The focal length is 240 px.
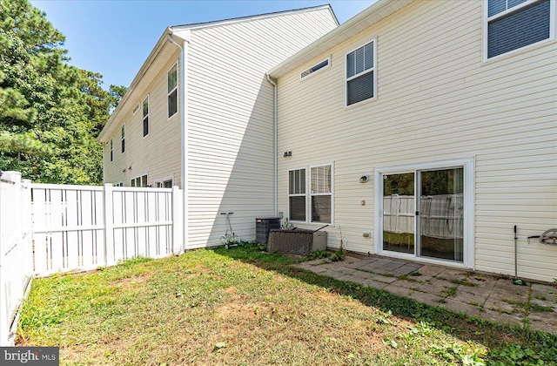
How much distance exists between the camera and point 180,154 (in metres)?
6.59

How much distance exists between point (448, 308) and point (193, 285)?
365cm

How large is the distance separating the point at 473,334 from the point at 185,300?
11.2ft

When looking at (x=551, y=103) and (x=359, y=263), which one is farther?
(x=359, y=263)

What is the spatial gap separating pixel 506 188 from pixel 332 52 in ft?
17.0

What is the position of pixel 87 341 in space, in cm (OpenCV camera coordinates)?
(-192, 158, 243)

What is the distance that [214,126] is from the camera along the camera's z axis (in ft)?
23.3

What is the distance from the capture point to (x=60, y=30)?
41.8ft

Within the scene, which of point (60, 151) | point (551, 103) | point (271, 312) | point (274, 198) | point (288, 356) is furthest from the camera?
point (60, 151)

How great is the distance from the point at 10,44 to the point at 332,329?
48.2 ft

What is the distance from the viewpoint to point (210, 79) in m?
7.04

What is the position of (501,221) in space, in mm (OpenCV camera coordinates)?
(3791, 658, 4109)

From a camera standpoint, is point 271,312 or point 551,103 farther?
point 551,103

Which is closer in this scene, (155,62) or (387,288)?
(387,288)

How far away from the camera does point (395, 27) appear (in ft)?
18.1

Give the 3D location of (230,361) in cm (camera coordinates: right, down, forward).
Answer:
(-42, 156, 213)

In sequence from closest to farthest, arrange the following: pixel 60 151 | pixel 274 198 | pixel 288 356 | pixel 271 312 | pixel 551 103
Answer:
1. pixel 288 356
2. pixel 271 312
3. pixel 551 103
4. pixel 274 198
5. pixel 60 151

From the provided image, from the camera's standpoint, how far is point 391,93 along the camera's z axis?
220 inches

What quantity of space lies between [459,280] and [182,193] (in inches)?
242

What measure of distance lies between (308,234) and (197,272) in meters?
2.84

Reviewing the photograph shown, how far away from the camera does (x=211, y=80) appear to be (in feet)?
23.2

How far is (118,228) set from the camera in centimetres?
526

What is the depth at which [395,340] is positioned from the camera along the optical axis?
2.42 m
